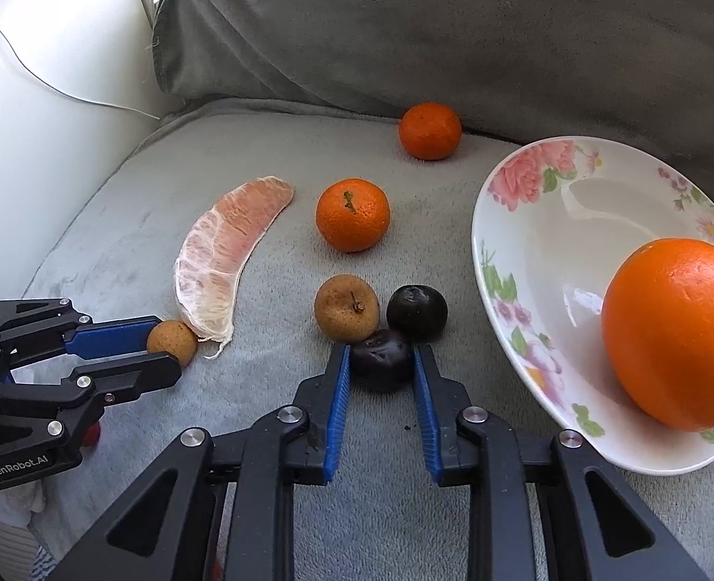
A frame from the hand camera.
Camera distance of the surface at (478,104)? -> Roughly 7.2 in.
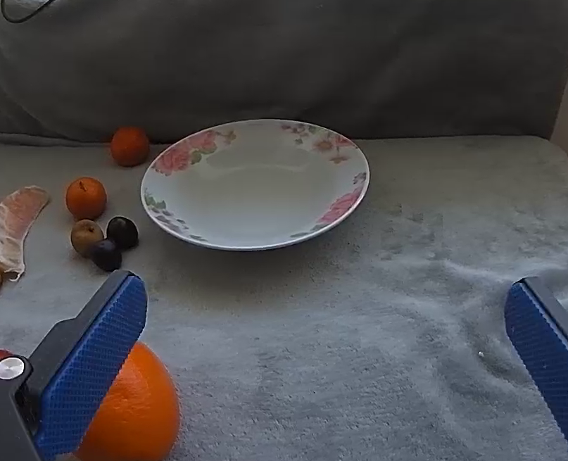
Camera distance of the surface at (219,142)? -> Roughly 15.3 in.
